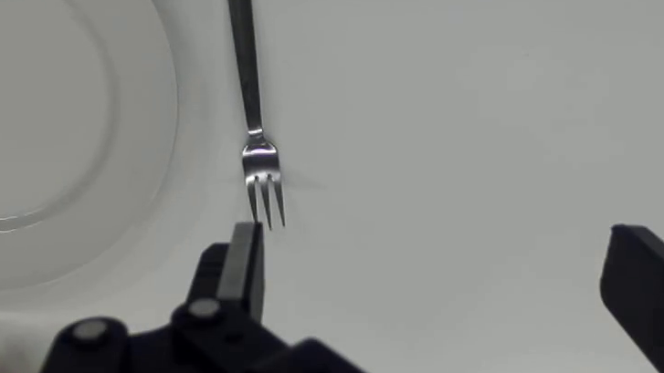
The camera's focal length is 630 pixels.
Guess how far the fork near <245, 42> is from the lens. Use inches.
15.8 inches.

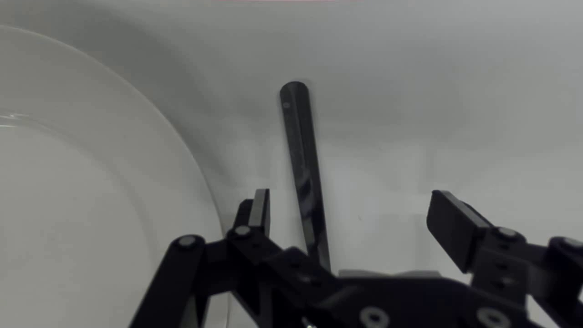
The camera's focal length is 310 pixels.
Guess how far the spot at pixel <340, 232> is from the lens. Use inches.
7.0 inches.

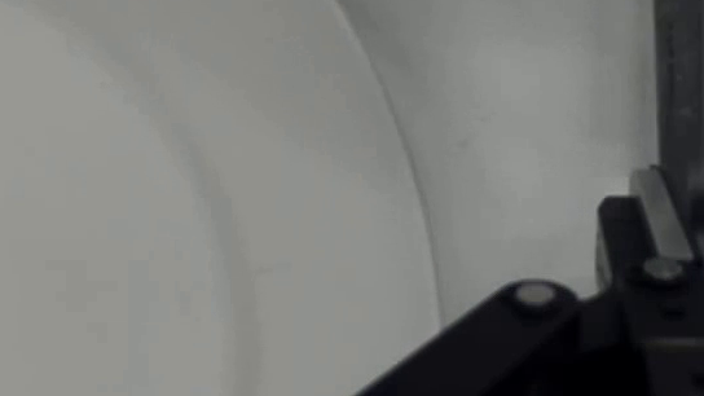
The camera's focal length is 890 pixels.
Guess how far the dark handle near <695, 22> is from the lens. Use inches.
6.1 inches.

